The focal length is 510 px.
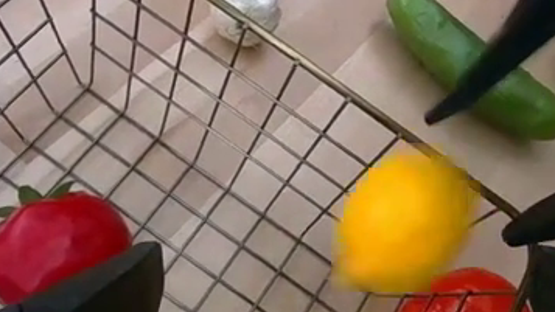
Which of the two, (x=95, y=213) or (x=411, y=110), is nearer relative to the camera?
(x=95, y=213)

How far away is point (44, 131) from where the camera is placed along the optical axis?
317mm

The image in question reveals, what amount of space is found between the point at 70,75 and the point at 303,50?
0.165m

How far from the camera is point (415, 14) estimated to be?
1.226ft

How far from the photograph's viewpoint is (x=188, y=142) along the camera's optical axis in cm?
33.7

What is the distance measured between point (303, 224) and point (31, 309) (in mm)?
269

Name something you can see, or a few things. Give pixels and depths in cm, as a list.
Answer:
- red tomato [56, 239]: 23.9 cm

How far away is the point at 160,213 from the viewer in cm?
31.7

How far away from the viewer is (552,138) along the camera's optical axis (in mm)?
376

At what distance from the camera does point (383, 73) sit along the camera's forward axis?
392 millimetres

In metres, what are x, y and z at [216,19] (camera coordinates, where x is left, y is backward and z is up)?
(0.042, -0.352, 0.094)

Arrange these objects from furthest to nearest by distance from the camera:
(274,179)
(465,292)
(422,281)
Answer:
(274,179) → (465,292) → (422,281)

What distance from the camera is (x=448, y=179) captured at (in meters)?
0.190

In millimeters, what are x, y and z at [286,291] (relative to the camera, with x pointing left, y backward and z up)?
(-6, -317, -86)

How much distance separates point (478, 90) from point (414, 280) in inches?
2.87

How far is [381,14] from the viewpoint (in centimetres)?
41.4

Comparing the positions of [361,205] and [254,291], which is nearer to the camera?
[361,205]

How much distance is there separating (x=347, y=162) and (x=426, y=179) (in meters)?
0.170
